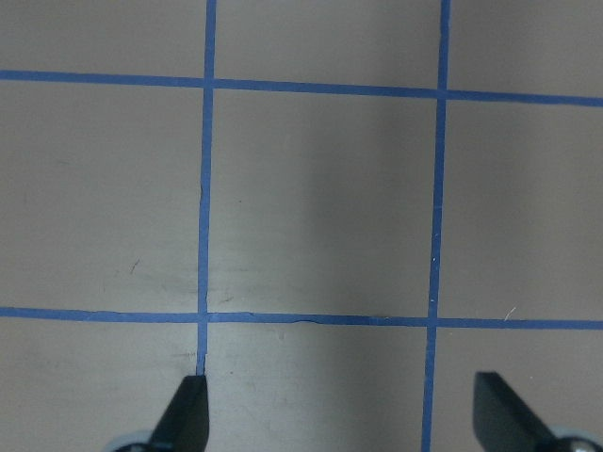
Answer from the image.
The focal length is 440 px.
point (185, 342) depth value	17.8 inches
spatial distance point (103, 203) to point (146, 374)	7.2 inches
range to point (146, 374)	17.8 inches
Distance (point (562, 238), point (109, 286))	18.8 inches
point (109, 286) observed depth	17.6 inches
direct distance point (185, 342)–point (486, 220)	13.4 inches
